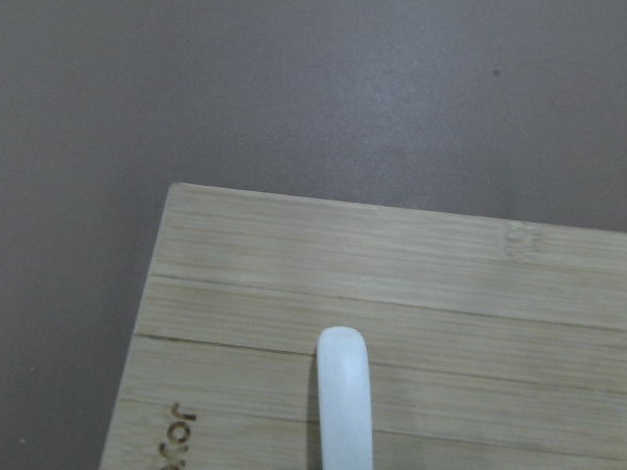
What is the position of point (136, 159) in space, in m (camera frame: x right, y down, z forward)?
(-0.081, -0.035, 0.220)

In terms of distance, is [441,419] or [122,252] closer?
[441,419]

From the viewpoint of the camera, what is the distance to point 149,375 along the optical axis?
169 millimetres

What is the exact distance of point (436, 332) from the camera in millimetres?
178

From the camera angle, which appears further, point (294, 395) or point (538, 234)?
point (538, 234)

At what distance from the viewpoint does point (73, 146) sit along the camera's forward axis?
221 millimetres

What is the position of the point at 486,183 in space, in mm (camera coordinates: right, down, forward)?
(79, -24, 222)

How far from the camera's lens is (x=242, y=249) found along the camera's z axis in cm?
18.8

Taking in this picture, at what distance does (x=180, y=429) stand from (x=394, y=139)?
15.4cm

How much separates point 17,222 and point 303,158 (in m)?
0.13

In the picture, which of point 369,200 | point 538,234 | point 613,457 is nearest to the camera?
point 613,457

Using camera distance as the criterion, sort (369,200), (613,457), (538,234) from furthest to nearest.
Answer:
(369,200)
(538,234)
(613,457)

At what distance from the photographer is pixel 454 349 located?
17.6 centimetres

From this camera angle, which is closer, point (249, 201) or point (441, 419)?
point (441, 419)

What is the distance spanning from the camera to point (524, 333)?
0.18 m

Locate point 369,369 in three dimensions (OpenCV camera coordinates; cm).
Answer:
(2.0, 4.8, 17.2)

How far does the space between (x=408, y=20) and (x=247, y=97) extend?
0.10 meters

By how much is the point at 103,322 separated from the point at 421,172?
151 millimetres

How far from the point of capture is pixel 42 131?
223 mm

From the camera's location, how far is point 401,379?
6.77 inches

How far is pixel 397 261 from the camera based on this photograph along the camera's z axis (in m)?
0.19

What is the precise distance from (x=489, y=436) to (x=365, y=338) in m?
0.05

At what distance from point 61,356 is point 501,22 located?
0.27m
